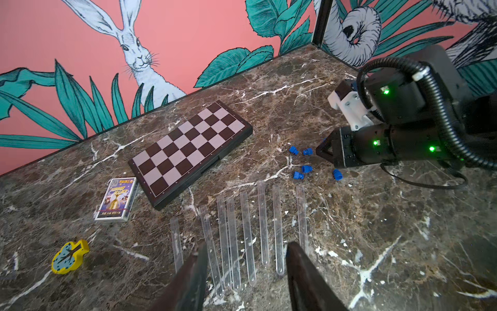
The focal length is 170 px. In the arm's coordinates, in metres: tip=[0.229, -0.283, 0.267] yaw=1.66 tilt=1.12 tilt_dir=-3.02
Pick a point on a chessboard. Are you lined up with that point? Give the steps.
Chessboard: pixel (168, 166)
Going straight down, the gripper lands at: (252, 278)
Gap right in the image ≈ -0.185 m
Gap up in the image ≈ 0.196 m
Image right, in the arm's axes = (cos(yaw), sin(yaw)) = (cos(1.66), sin(1.66)) = (-0.089, 0.996)
Image up, in the arm's axes = (-sin(yaw), cos(yaw)) = (-0.996, -0.089)
Move = gap right × image right + gap up × image up = -0.185 × (-0.089, 0.996) + 0.196 × (-0.996, -0.089) = (-0.179, -0.202) m
Target = tip + move = (0.229, -0.283) + (-0.179, -0.202) = (0.050, -0.485) m
Distance to move = √((-0.179)² + (-0.202)²) = 0.270 m
Lined up (within 0.02 m)? 0.270 ≥ 0.02, so no
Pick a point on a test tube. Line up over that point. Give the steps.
Test tube: pixel (204, 215)
Going straight down, the gripper lands at: (252, 278)
Gap right in the image ≈ -0.095 m
Gap up in the image ≈ 0.100 m
Image right, in the arm's axes = (cos(yaw), sin(yaw)) = (cos(1.66), sin(1.66)) = (-0.089, 0.996)
Image up, in the arm's axes = (-sin(yaw), cos(yaw)) = (-0.996, -0.089)
Move = gap right × image right + gap up × image up = -0.095 × (-0.089, 0.996) + 0.100 × (-0.996, -0.089) = (-0.091, -0.104) m
Target = tip + move = (0.229, -0.283) + (-0.091, -0.104) = (0.138, -0.387) m
Distance to move = √((-0.091)² + (-0.104)²) = 0.138 m
Lined up already (within 0.02 m)? 0.138 ≥ 0.02, so no
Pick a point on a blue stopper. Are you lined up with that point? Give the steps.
Blue stopper: pixel (337, 174)
Going straight down, the gripper lands at: (252, 278)
Gap right in the image ≈ 0.189 m
Gap up in the image ≈ 0.173 m
Image right, in the arm's axes = (cos(yaw), sin(yaw)) = (cos(1.66), sin(1.66)) = (-0.089, 0.996)
Image up, in the arm's axes = (-sin(yaw), cos(yaw)) = (-0.996, -0.089)
Move = gap right × image right + gap up × image up = 0.189 × (-0.089, 0.996) + 0.173 × (-0.996, -0.089) = (-0.189, 0.173) m
Target = tip + move = (0.229, -0.283) + (-0.189, 0.173) = (0.040, -0.110) m
Distance to move = √((-0.189)² + 0.173²) = 0.256 m
Lined up (within 0.02 m)? 0.256 ≥ 0.02, so no
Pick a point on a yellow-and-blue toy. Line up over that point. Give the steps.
Yellow-and-blue toy: pixel (68, 259)
Going straight down, the gripper lands at: (252, 278)
Gap right in the image ≈ -0.338 m
Gap up in the image ≈ 0.026 m
Image right, in the arm's axes = (cos(yaw), sin(yaw)) = (cos(1.66), sin(1.66)) = (-0.089, 0.996)
Image up, in the arm's axes = (-sin(yaw), cos(yaw)) = (-0.996, -0.089)
Move = gap right × image right + gap up × image up = -0.338 × (-0.089, 0.996) + 0.026 × (-0.996, -0.089) = (0.004, -0.339) m
Target = tip + move = (0.229, -0.283) + (0.004, -0.339) = (0.233, -0.622) m
Distance to move = √(0.004² + (-0.339)²) = 0.339 m
Lined up already (within 0.02 m)? 0.339 ≥ 0.02, so no
